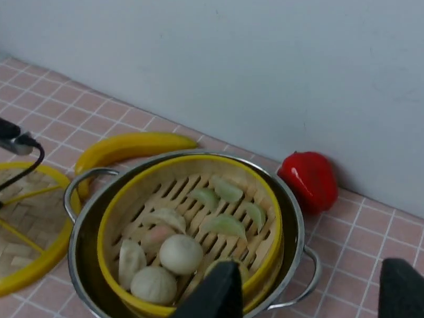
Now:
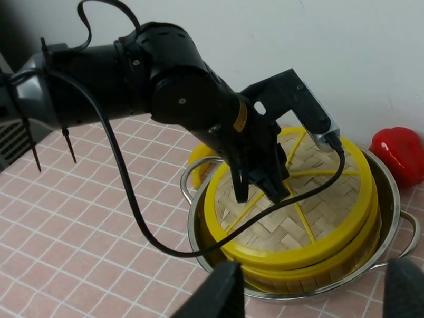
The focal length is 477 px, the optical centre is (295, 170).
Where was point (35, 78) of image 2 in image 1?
moved
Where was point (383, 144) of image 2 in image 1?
[293, 169]
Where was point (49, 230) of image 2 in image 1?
out of view
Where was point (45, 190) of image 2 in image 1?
out of view
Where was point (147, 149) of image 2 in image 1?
hidden
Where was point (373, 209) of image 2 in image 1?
[276, 244]
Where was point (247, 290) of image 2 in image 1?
out of view
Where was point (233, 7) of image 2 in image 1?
[142, 1]
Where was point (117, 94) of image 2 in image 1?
moved
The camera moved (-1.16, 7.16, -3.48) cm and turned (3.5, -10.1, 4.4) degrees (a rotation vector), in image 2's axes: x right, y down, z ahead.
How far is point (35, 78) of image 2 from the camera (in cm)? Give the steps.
Same point in image 1: it moved, so can't triangulate
Estimated depth ≈ 33.4 cm
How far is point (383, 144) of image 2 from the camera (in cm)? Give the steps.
Same point in image 1: (293, 169)
Lens distortion: small
Corrected for the turn = (293, 169) rotated by (-3.5, 10.1, -4.4) degrees = (379, 195)
Shift in y = 195 − 144 = 51 px
Pixels from centre = 195 − 170 = 25 px
Depth = (focal length × move down − pixels from centre × move ahead) / shift = (477 × 7.16 − 25 × (-3.48)) / 51 = (3415.32 − (-87)) / 51 = 3502.32 / 51 = 68.7 cm
